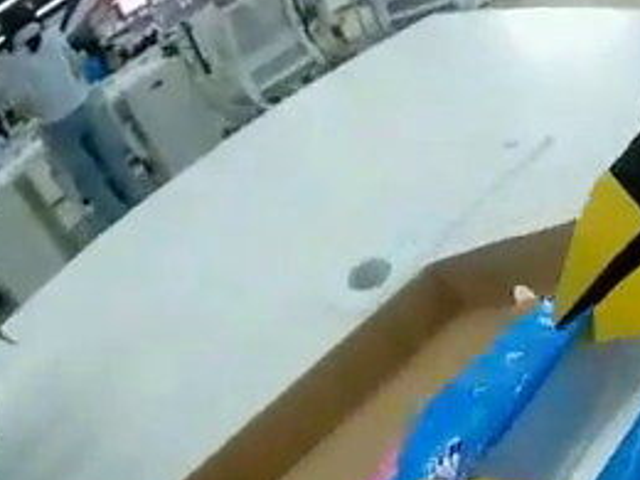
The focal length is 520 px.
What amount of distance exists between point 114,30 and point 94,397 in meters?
5.636

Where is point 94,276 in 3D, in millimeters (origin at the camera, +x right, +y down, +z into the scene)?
(-351, 53, 753)

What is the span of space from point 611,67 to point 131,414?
26.85 inches

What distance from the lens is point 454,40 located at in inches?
35.26

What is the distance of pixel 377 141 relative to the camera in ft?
2.185

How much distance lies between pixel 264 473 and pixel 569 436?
0.766 feet

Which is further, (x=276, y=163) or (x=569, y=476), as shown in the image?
(x=276, y=163)

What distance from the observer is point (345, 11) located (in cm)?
390.5

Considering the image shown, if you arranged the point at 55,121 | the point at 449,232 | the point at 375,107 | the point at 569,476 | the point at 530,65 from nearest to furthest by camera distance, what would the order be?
the point at 569,476 → the point at 449,232 → the point at 530,65 → the point at 375,107 → the point at 55,121

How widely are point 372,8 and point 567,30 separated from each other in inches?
93.87

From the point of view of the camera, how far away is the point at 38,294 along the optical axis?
830 mm

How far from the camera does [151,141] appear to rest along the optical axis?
289.4cm

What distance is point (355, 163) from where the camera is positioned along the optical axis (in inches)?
25.10

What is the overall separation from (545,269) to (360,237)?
26.3 centimetres

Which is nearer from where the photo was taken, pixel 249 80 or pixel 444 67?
pixel 444 67

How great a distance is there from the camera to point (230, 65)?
270.2 centimetres

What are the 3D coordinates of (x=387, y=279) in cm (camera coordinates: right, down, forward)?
(5.7, 3.3, 43.9)

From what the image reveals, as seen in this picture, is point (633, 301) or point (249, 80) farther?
point (249, 80)

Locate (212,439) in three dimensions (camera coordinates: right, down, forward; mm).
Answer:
(-89, 152, 383)

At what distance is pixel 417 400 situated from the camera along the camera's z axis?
1.008 ft

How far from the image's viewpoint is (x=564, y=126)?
0.507 m

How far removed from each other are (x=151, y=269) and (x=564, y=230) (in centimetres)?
55.8

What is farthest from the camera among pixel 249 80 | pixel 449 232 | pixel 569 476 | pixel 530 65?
pixel 249 80
